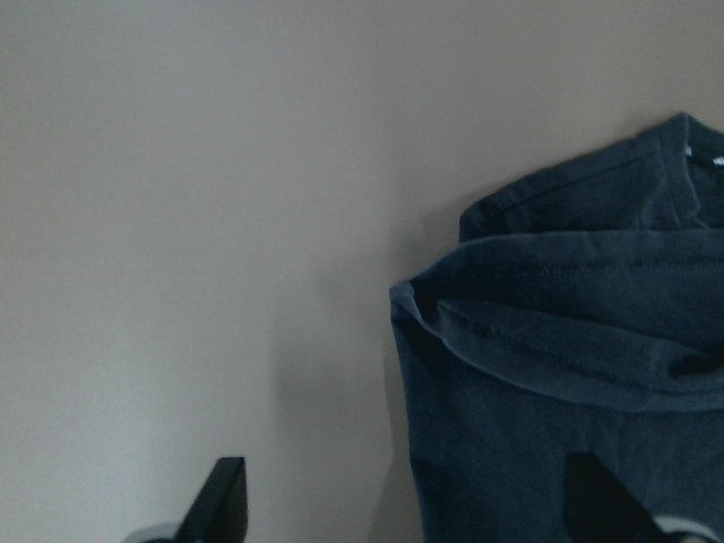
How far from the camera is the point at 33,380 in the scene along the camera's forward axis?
241 mm

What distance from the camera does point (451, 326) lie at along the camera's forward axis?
0.258 meters

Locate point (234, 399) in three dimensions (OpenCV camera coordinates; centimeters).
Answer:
(-6.0, 5.9, 24.6)

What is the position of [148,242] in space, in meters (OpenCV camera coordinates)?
(-0.106, -0.016, 0.261)

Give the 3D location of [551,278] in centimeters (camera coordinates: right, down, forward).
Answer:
(9.5, 0.2, 26.6)

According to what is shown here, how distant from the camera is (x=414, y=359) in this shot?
256 millimetres

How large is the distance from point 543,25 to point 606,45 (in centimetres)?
4.1

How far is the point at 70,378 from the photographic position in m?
0.243

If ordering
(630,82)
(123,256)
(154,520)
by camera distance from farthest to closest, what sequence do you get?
(630,82)
(123,256)
(154,520)

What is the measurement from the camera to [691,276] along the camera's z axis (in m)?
0.273

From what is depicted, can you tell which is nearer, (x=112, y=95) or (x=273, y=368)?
(x=273, y=368)

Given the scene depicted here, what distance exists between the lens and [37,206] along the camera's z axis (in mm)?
261

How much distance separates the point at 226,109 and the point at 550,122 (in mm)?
183

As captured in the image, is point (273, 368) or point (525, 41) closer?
point (273, 368)

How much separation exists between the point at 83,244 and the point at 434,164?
0.185m

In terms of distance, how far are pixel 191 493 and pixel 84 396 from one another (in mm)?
67

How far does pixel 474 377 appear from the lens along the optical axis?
0.254 meters

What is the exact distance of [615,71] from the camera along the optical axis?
0.317 meters

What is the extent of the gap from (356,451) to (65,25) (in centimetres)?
27.5

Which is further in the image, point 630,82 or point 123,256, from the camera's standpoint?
point 630,82

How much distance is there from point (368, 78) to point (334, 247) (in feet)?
0.340

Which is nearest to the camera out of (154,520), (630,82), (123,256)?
(154,520)

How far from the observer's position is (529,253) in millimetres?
266
